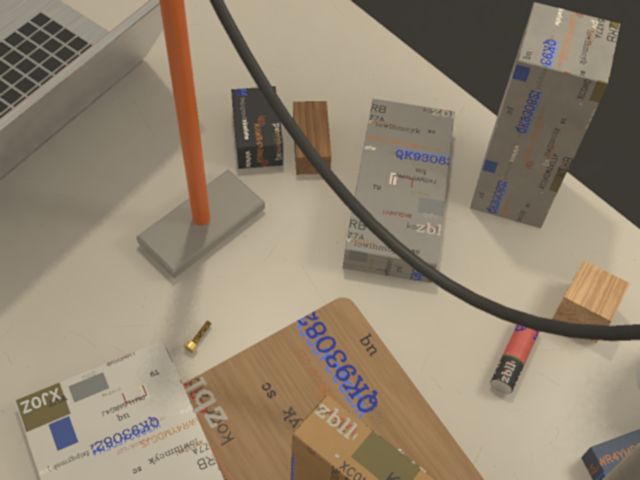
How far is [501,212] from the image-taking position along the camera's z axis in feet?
2.860

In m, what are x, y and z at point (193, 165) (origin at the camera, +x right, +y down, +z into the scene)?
(-0.108, -0.063, 0.759)

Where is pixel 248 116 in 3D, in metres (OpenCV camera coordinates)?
(-0.071, -0.123, 0.889)

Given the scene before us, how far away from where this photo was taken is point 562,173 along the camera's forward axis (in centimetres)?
79.7

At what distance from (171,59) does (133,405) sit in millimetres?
291

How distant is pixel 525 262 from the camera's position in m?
0.853

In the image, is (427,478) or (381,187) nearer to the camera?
(427,478)

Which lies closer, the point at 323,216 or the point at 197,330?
the point at 197,330

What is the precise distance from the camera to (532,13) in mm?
732

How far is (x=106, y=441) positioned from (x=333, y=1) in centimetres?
56.5

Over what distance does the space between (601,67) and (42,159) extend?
0.539 metres

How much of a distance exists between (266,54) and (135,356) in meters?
0.384

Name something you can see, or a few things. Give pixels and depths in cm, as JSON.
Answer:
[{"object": "block", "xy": [591, 297], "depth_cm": 78.4}]

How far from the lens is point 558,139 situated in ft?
2.503

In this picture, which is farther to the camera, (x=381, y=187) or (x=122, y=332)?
(x=381, y=187)

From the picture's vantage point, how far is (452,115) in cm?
90.0

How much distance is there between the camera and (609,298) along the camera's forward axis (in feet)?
2.573

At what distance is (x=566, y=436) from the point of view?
30.02 inches
